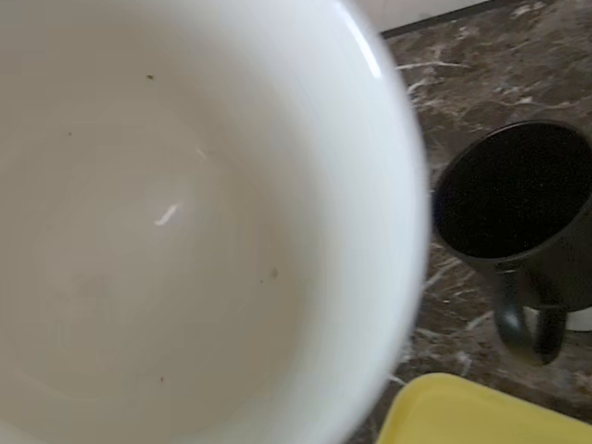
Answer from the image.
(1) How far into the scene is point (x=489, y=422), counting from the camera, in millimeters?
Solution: Approx. 384mm.
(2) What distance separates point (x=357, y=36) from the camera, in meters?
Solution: Approx. 0.074m.
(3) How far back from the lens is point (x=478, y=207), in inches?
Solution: Approx. 15.1in.
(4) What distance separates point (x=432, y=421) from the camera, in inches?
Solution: Approx. 15.9in.
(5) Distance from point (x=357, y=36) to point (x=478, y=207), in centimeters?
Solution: Approx. 32.5cm.
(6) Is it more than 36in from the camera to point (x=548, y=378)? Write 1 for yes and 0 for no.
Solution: 0
